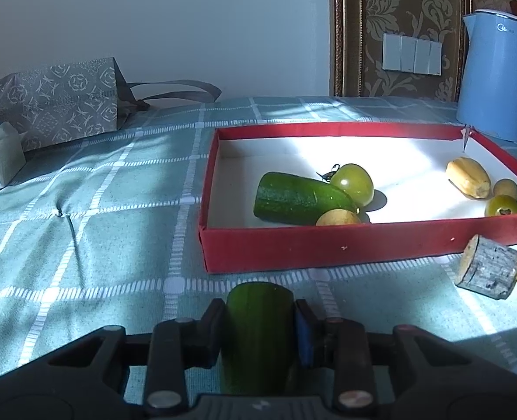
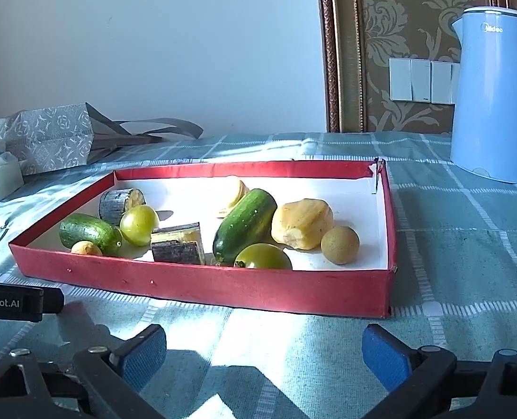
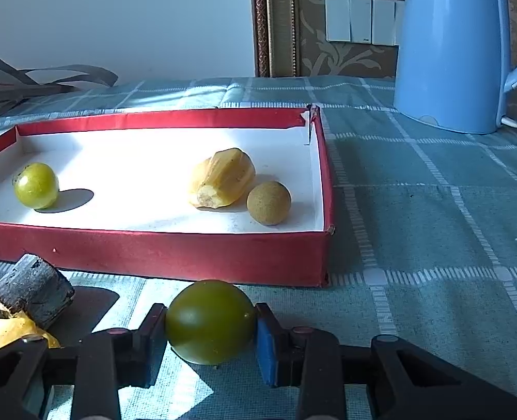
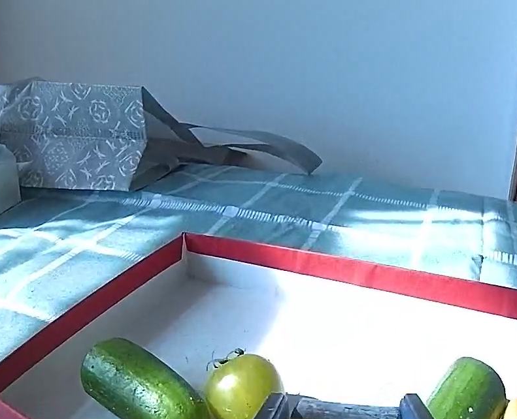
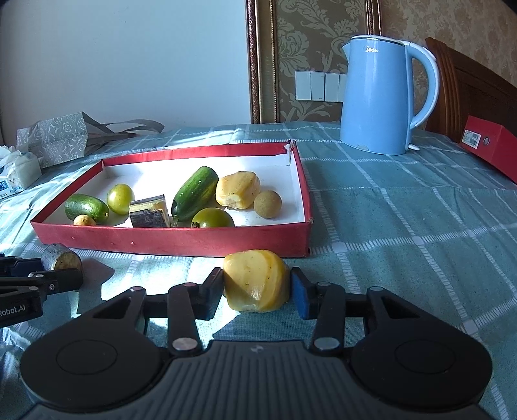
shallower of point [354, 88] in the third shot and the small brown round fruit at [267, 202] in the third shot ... small brown round fruit at [267, 202] in the third shot
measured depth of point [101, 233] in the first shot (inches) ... 9
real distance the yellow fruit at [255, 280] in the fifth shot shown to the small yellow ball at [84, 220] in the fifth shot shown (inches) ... 8
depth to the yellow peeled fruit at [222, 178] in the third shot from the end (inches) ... 10
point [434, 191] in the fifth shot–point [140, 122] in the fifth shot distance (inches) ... 26
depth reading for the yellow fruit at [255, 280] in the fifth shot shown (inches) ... 5
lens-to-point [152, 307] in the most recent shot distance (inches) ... 3
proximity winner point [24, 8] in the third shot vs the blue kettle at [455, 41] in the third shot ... blue kettle at [455, 41] in the third shot
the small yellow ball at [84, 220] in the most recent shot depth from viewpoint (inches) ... 8
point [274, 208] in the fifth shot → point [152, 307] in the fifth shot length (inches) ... 6
